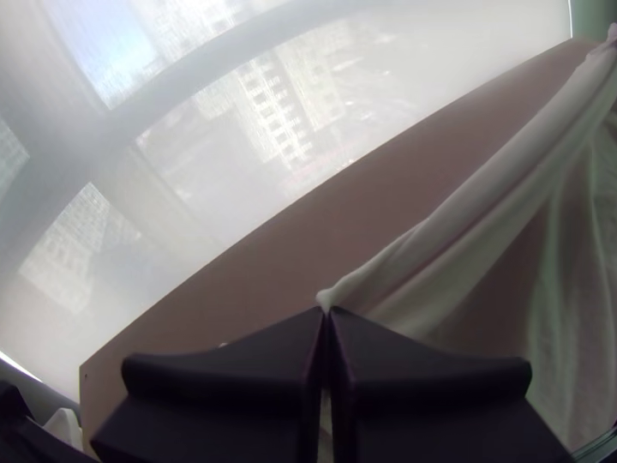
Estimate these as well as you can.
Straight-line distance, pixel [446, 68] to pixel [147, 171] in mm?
516 millimeters
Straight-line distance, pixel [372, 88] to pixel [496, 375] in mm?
458 millimeters
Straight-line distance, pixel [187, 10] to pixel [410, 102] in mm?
369 millimeters
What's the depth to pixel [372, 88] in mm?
416 millimeters
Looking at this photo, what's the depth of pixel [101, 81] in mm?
268 millimeters
